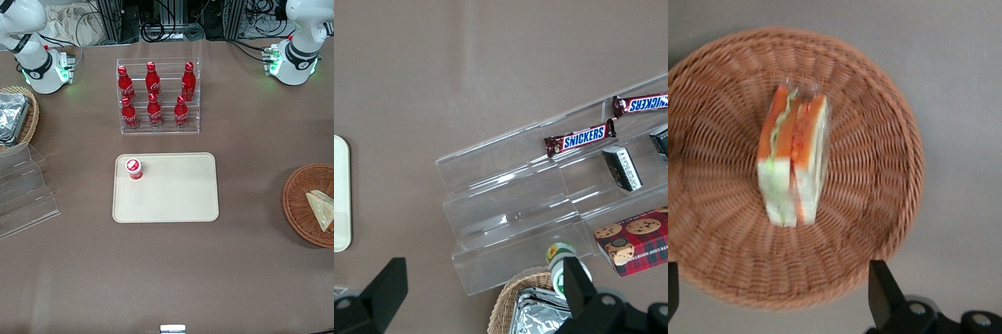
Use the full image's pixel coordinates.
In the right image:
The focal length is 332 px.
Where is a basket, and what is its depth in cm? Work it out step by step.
Pixel: (690, 154)
Opposite edges: (776, 28), (776, 309)
Span in pixels = 309 - 28 = 281 px
Physical span ~ 28.7 cm
Depth = focal length * physical span / span in pixels = 332 * 28.7 / 281 = 33.9 cm
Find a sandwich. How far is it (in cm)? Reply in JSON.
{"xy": [792, 154], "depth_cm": 24.7}
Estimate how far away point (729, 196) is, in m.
0.362
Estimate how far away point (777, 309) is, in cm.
35.2
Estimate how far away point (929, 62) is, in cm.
36.9
